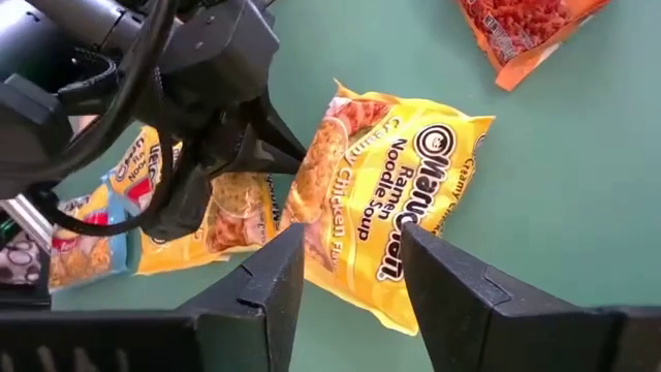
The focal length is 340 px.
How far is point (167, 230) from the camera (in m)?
0.185
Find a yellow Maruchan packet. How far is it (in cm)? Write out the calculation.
Location: (386, 171)
Endpoints: (340, 297), (411, 99)
Span in pixels = sqrt((411 - 340)^2 + (297 - 99)^2) = 210 px
Real span: about 13.2 cm
Distance = focal length * real span / span in pixels = 340 * 13.2 / 210 = 21.4 cm
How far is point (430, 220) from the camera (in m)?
0.192
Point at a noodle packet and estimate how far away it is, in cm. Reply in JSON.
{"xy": [522, 27], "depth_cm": 20.3}
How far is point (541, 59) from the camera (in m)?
0.209
